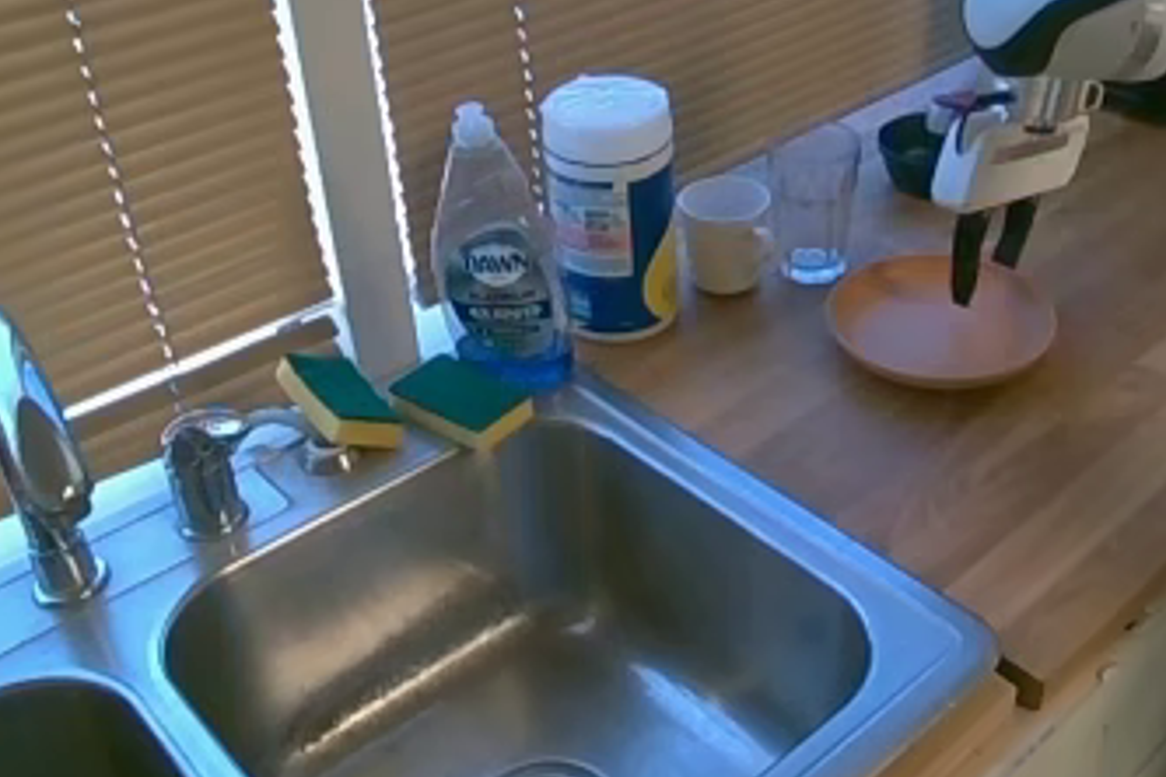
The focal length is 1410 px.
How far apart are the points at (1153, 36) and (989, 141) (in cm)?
15.3
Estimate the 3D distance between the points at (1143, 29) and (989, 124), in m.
0.144
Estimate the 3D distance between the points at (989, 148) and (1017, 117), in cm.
4.7
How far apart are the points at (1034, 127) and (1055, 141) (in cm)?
6.6
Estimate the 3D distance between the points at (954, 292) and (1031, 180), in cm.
11.7
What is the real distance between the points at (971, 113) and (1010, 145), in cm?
6.2
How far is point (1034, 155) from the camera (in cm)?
120.0
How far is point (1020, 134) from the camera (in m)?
1.167
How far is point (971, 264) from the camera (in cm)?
119.9
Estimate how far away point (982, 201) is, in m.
1.155
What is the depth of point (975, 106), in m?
1.121
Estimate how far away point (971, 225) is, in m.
1.185
